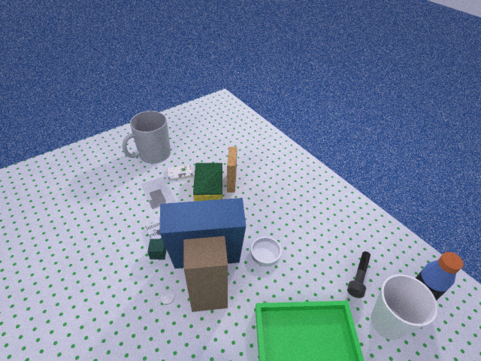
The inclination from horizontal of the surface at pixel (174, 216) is 14°.
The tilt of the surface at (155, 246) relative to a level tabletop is 0°.
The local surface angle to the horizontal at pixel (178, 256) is 76°.
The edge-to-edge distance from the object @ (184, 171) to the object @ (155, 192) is 0.6 cm.
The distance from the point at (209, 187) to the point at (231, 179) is 5.2 cm.
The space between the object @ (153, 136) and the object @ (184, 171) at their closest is 3.5 cm.
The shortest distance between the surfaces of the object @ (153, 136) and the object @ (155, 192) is 5.3 cm.
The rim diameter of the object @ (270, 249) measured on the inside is 5.4 cm.
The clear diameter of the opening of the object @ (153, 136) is 8.1 cm.
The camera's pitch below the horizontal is 46°.
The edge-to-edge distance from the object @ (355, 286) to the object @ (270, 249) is 13.3 cm.
